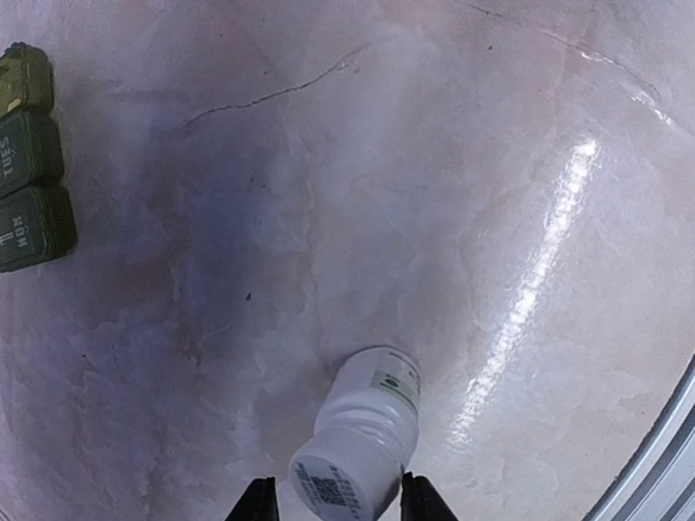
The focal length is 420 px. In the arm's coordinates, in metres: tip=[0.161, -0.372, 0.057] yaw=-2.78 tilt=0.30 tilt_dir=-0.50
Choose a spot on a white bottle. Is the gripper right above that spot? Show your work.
White bottle: at (347, 471)
Where the gripper would land: (338, 495)
Error right in the picture ≈ 0.003 m
Error up in the picture ≈ 0.013 m
Picture right, in the arm's axes = (cos(yaw), sin(yaw)) = (cos(-2.78), sin(-2.78)) = (-0.935, -0.354)
Picture up, in the arm's axes = (-sin(yaw), cos(yaw)) = (0.354, -0.935)
Move = error right · picture right + error up · picture up = 0.003 · (-0.935, -0.354) + 0.013 · (0.354, -0.935) = (0.002, -0.013) m
New position = tip + move = (0.161, -0.372) + (0.002, -0.013) = (0.163, -0.385) m
Distance to move = √(0.002² + (-0.013)²) = 0.013 m
Lined up (within 0.02 m)? 0.013 < 0.02, so yes
